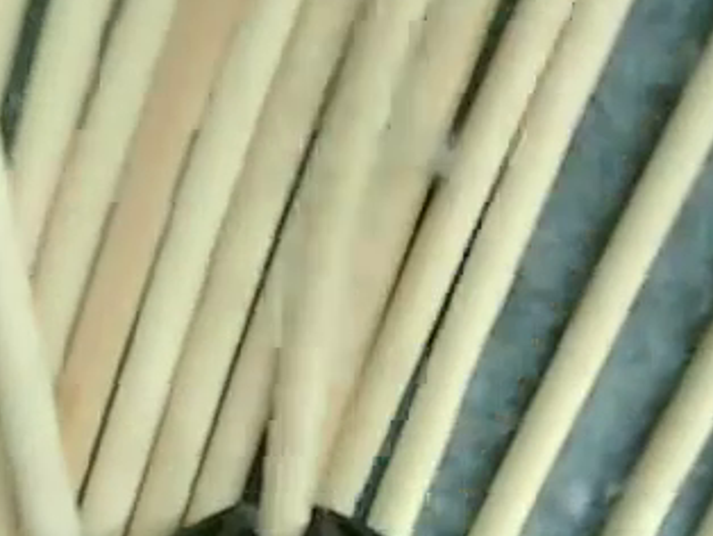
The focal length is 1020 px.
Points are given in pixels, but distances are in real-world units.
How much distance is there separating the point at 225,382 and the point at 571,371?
44mm

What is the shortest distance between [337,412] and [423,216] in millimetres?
27

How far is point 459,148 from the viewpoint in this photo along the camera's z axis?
0.12 m

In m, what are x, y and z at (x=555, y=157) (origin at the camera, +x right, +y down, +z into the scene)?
(0.024, -0.013, 0.125)

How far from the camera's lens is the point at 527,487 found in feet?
0.43

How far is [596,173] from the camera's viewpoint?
12.7 centimetres

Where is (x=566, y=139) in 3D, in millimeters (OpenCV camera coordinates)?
(25, -15, 124)

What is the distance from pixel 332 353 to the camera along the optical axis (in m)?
0.13

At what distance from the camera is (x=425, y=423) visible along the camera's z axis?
0.426 ft

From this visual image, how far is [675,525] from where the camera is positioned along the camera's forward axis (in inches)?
5.34

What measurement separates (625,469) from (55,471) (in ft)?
0.24

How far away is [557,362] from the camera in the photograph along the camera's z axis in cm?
12.9

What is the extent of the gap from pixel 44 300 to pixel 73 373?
1.0cm

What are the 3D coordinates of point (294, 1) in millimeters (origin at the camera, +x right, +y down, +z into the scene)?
(-7, -31, 122)

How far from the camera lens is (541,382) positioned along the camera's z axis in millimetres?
131

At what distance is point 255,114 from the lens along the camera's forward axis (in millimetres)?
124

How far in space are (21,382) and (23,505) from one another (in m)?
0.02
